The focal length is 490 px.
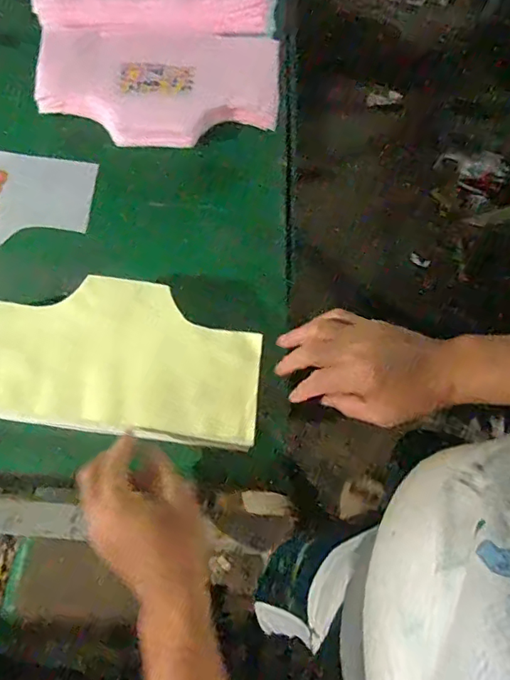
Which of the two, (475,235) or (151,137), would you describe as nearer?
(151,137)

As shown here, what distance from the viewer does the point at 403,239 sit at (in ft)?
3.432

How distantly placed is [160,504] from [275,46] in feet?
2.108

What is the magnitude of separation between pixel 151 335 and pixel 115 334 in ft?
0.124

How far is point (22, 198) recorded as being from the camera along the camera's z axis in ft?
1.943

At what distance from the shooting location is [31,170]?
23.72 inches

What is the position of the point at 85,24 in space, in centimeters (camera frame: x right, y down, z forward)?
(-24.0, -44.9, 63.0)

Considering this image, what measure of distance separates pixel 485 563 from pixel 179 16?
2.352 ft

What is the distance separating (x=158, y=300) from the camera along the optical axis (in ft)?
1.687

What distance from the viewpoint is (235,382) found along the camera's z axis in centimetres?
50.9

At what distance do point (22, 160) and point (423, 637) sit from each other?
0.646m

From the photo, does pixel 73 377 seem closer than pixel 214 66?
Yes

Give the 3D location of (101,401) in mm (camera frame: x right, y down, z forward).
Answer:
(-153, 60, 476)

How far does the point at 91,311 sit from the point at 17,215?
0.678ft

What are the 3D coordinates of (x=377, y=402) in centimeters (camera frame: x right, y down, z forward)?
(11.3, 5.7, 49.0)

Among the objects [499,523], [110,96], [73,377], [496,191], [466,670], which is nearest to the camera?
[466,670]

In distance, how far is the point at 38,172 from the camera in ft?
1.982

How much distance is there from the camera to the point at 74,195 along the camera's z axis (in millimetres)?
603

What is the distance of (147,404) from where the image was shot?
1.594ft

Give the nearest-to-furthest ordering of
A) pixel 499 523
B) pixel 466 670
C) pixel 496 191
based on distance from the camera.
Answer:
pixel 466 670 → pixel 499 523 → pixel 496 191

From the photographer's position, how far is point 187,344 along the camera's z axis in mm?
508

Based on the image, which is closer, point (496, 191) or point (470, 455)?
point (470, 455)

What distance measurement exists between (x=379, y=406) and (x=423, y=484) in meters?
0.087
